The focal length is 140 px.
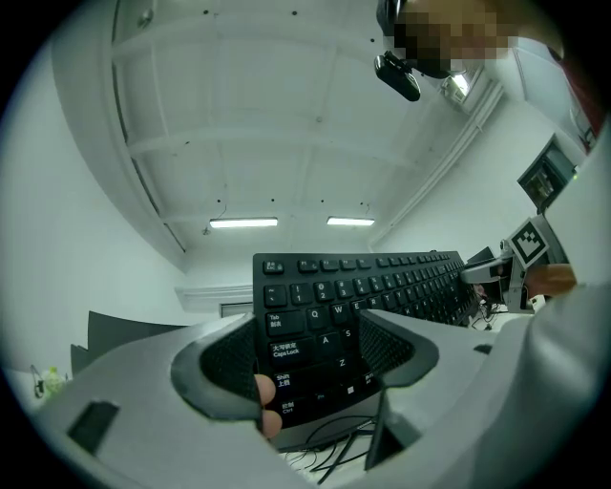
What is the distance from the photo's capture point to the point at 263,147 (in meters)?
1.98

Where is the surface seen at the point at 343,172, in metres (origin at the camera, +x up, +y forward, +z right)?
(1.418, 2.666, 0.729)

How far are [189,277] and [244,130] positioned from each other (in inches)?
137.27

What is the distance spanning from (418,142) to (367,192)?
158.3cm

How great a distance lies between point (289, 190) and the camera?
9.163 feet

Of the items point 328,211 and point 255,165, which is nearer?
point 255,165

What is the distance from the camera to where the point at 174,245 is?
9.121 ft

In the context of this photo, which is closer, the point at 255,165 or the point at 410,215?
the point at 255,165

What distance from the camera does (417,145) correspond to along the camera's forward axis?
219.2 centimetres

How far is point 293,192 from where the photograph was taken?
2856 mm

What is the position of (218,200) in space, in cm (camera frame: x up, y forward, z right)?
(86.1, 254.5, -175.4)

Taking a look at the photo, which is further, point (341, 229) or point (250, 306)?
point (341, 229)

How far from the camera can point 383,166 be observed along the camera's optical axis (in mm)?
2636

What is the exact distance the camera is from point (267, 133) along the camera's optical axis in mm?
1765

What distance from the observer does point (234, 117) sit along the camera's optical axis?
1.49 m

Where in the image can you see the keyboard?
(363, 282)

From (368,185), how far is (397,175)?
779 millimetres

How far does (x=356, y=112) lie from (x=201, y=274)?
460.7cm
